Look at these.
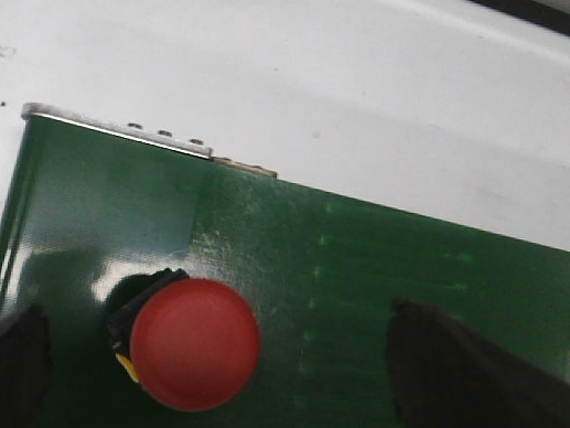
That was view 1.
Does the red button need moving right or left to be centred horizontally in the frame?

right

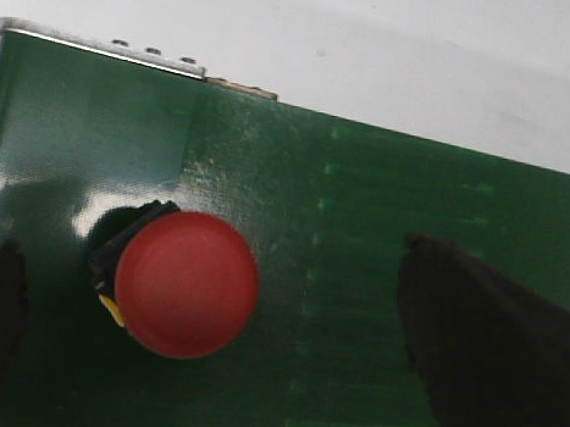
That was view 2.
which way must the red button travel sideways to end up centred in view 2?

right

